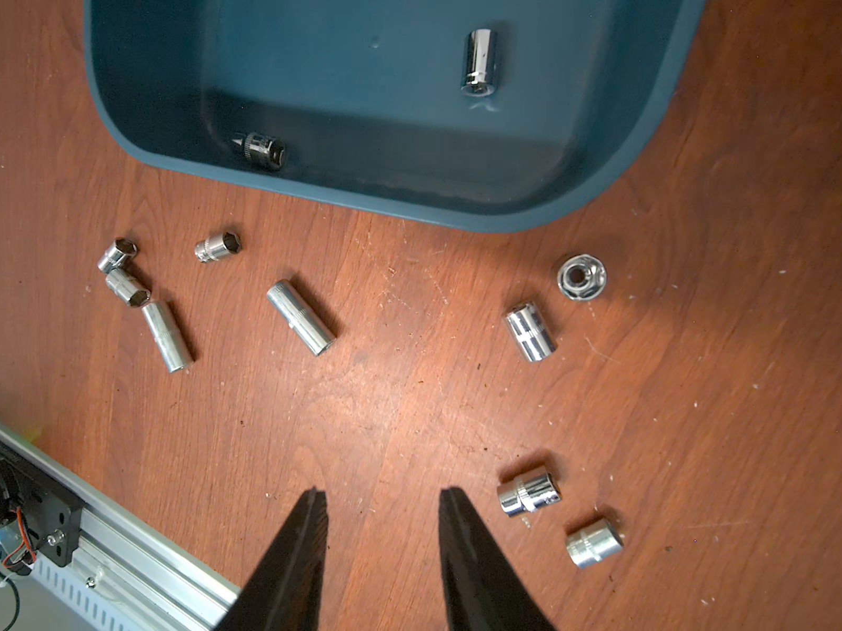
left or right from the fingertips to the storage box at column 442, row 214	right
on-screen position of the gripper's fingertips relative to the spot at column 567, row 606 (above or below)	above
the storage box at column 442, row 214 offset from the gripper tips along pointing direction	2.5 in
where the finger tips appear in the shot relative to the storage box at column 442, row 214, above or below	below
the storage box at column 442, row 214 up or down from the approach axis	up
